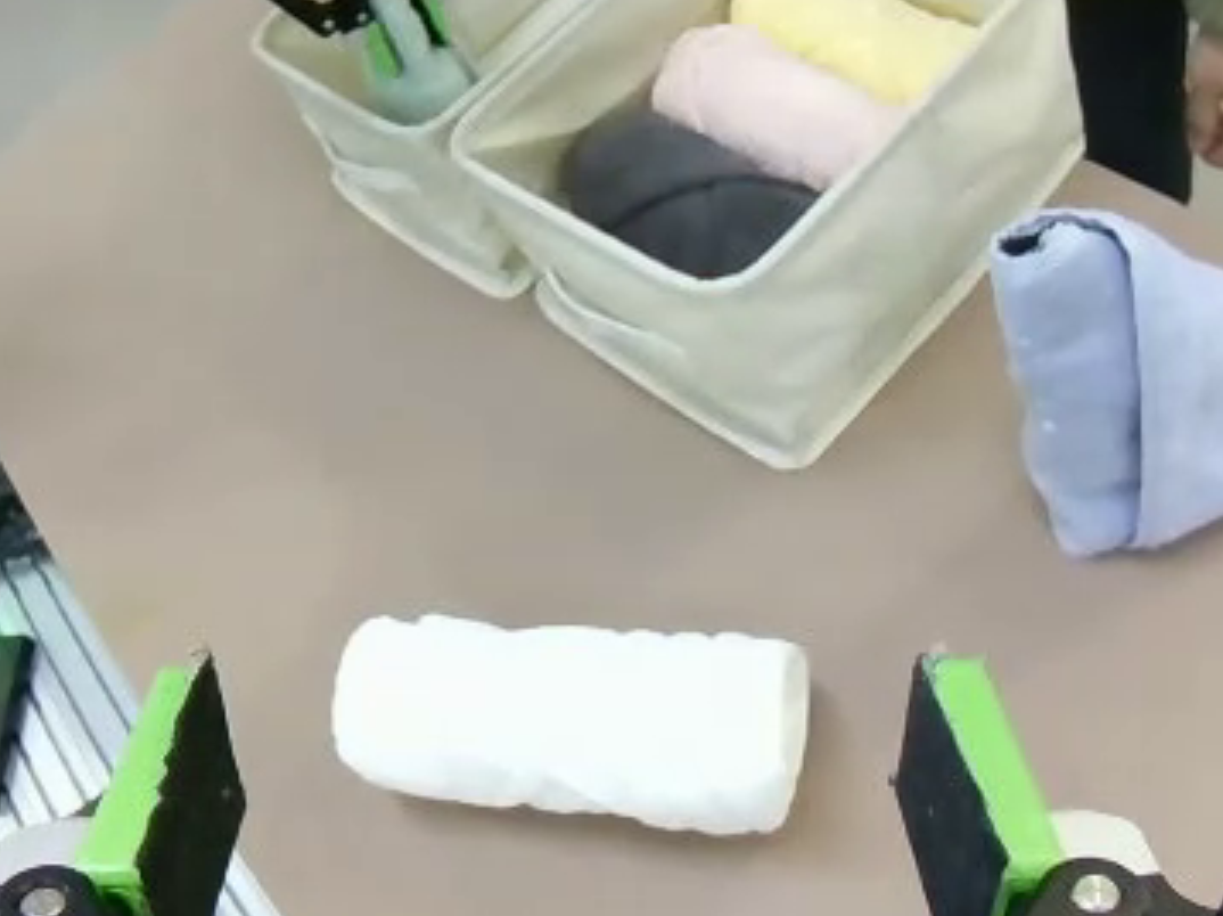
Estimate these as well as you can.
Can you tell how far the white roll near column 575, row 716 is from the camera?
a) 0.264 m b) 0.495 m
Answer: b) 0.495 m
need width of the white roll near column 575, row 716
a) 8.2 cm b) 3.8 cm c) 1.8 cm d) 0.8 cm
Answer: a) 8.2 cm
